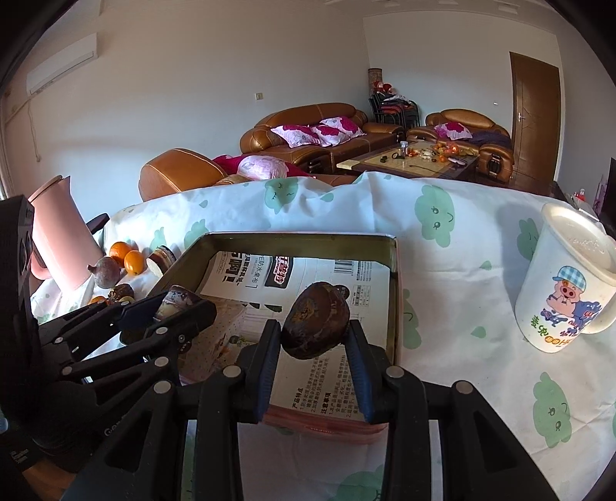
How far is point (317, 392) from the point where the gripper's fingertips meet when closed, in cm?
4.9

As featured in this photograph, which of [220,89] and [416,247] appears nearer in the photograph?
[416,247]

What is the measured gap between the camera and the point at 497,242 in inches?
7.33

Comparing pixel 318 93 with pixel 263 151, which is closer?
pixel 263 151

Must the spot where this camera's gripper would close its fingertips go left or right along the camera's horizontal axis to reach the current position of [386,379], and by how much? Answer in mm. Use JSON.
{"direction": "right", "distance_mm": 25}

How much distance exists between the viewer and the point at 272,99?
238.0 centimetres

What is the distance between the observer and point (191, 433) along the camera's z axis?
0.402 feet

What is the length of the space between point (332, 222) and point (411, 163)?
1542mm

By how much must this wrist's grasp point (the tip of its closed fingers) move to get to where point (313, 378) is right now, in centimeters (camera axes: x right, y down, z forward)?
(0.1, 4.1, 2.0)

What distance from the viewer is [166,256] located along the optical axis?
264 millimetres

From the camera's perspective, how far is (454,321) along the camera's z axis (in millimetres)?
164

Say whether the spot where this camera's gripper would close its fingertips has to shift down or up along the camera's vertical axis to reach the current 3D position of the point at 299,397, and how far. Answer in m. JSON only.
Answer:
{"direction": "down", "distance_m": 0.051}

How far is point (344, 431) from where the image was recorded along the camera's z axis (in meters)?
0.090

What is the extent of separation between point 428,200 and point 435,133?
10.999ft

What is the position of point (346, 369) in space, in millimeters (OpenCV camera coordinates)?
(25, 71, 151)

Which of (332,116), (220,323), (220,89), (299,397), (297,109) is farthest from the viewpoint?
(332,116)

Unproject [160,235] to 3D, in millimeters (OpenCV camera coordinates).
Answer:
(-231, -47, 310)

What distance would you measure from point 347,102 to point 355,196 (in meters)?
4.000

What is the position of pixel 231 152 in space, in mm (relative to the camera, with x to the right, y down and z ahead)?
(-899, -1283, 2354)

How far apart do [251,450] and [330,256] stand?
178 mm

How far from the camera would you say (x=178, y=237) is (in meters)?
0.291

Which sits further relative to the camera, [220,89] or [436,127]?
[436,127]

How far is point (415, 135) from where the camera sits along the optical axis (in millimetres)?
2774

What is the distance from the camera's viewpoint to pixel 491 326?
149 millimetres

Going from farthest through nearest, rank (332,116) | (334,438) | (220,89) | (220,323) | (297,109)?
1. (332,116)
2. (297,109)
3. (220,89)
4. (220,323)
5. (334,438)

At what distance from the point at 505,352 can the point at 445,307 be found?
2.74 inches

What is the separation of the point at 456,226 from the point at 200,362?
0.272m
